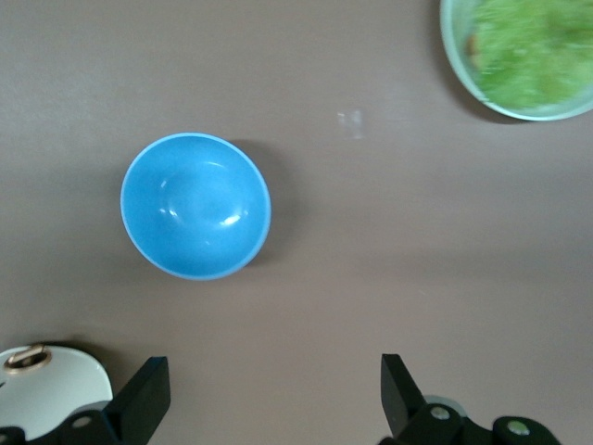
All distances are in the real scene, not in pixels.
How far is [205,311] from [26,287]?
0.654 feet

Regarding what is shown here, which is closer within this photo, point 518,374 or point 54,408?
point 54,408

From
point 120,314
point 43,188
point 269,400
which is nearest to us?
point 43,188

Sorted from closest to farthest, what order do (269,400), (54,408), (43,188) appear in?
(54,408)
(43,188)
(269,400)

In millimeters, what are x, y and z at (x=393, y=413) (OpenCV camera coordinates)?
(34, 67, 129)

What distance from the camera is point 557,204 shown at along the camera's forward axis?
1.246 feet

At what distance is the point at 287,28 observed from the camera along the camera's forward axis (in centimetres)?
33.8

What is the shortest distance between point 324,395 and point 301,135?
0.998 ft

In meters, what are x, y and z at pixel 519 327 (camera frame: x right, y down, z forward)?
(0.255, 0.117, 0.413)

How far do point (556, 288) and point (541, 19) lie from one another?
0.28m

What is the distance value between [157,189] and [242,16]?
0.604 feet

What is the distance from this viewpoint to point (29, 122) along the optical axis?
0.35m

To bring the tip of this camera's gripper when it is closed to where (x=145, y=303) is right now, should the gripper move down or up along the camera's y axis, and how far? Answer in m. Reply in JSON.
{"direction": "down", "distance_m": 0.024}

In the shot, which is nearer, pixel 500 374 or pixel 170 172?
pixel 170 172

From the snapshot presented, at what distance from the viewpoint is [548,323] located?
1.351 ft

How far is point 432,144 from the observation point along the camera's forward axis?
14.33 inches

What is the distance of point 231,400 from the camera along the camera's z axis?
1.415 feet

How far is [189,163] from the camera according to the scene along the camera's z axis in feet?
1.16

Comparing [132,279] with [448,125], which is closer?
[448,125]

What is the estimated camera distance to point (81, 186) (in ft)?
1.22

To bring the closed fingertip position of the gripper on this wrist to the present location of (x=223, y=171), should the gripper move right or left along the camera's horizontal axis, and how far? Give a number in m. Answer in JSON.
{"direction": "left", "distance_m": 0.065}

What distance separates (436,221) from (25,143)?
1.416 ft

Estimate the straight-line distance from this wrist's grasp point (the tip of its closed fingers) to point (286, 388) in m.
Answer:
0.29

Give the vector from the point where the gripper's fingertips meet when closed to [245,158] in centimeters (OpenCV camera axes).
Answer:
(-3.7, -12.2, 14.9)

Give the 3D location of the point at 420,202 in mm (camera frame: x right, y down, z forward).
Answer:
(127, -25, 378)

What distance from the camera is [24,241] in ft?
1.26

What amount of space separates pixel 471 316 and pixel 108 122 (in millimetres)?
442
